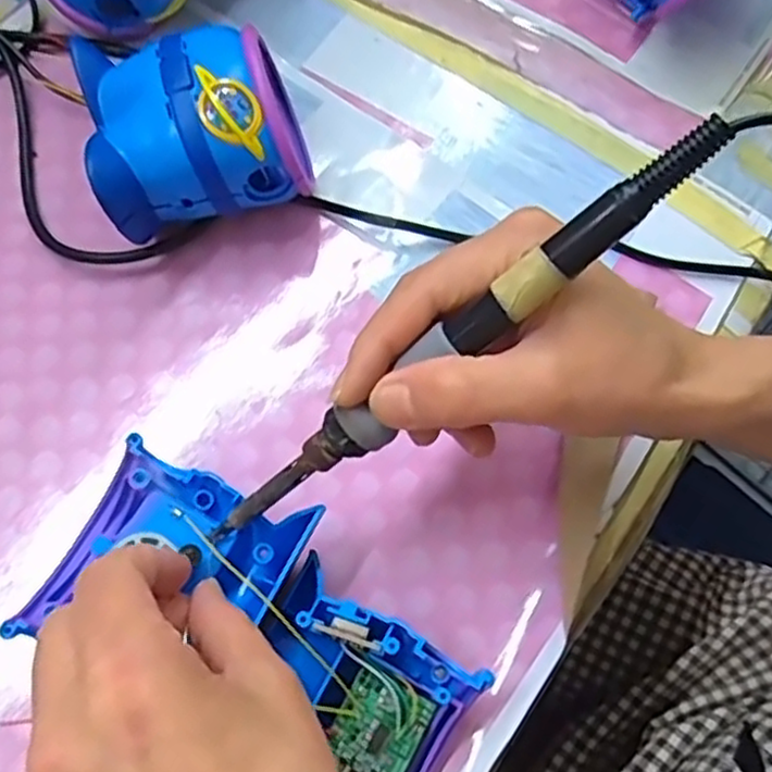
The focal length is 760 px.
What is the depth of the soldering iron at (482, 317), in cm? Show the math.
Opposite edges: (215, 541), (730, 125)
Actual size across the line of sight ≈ 20.6 cm
Size in pixels = √((730 - 215)² + (541 - 125)²) = 662 px
Depth = focal length × actual size / size in pixels = 760 × 20.6 / 662 = 23.6 cm
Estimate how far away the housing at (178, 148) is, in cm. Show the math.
Opposite edges: (83, 156), (288, 95)
Actual size across the line of sight ≈ 9.5 cm
Size in pixels = √((288 - 83)² + (156 - 95)²) = 214 px
Depth = focal length × actual size / size in pixels = 760 × 9.5 / 214 = 33.7 cm
